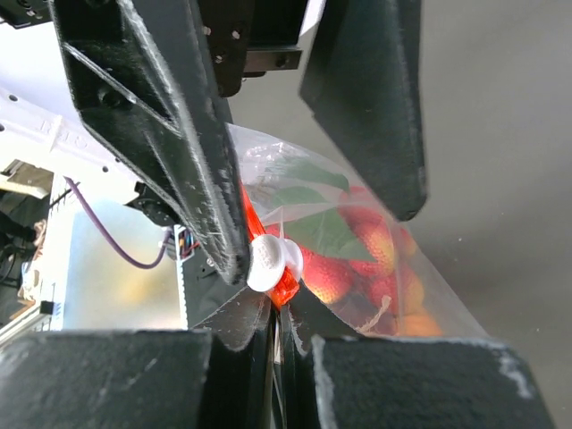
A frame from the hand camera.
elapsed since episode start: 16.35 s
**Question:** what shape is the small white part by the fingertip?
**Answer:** It looks round, like a small disc.

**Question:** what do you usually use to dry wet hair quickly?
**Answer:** a hair dryer

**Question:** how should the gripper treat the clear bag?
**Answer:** Hold it gently by its top edge so the thin plastic doesn't tear and the contents don't get squashed.

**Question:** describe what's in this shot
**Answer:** Black gripper fingers are around the top of a clear plastic bag with red and orange fruit-like shapes and green leaf shapes, over a grey surface with a purple cable off to the left.

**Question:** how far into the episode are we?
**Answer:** We're 16.35 s in.

